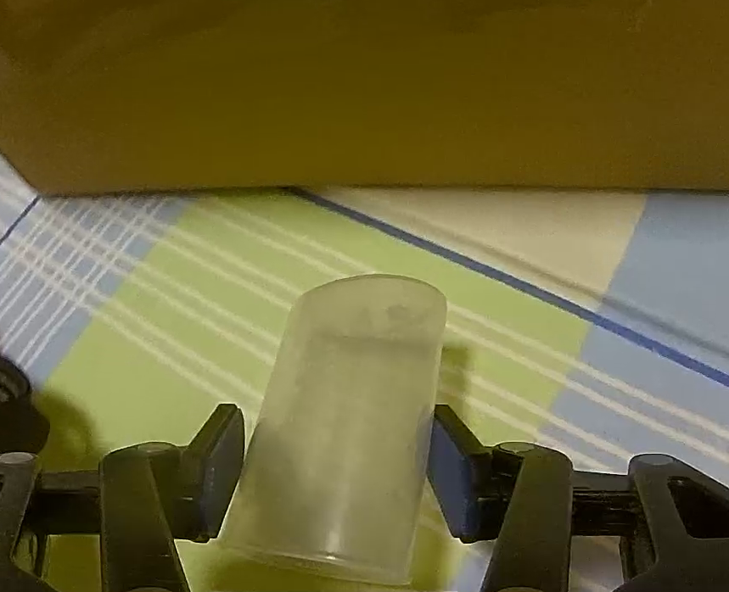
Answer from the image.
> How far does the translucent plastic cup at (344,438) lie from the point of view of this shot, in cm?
12cm
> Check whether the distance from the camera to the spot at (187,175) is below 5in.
No
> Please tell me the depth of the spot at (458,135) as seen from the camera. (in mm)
176mm
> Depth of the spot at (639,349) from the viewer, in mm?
167mm
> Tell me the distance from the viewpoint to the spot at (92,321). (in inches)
8in
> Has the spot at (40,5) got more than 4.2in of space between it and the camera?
Yes
